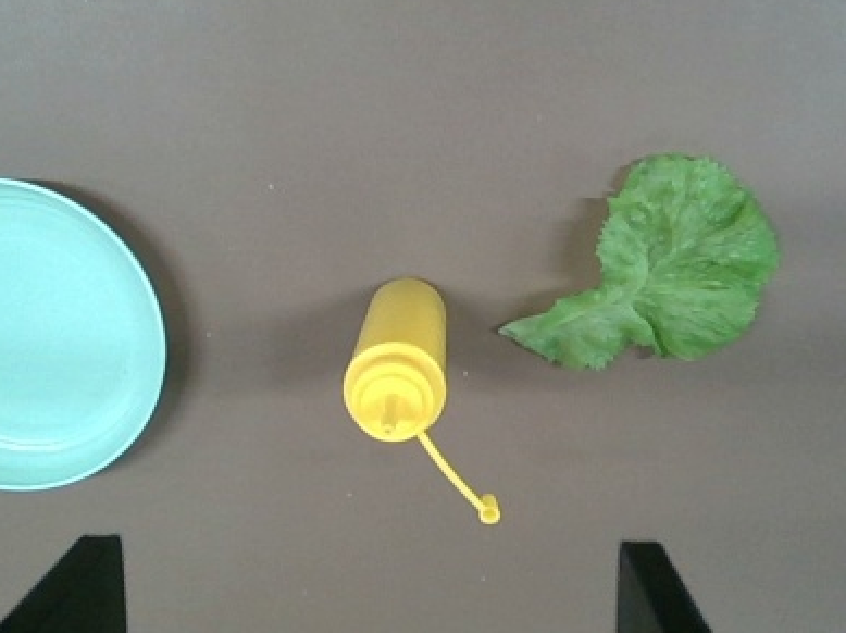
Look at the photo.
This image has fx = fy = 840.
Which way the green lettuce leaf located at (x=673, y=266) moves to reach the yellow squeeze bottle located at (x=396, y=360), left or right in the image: left.
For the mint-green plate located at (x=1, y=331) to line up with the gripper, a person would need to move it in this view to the right.
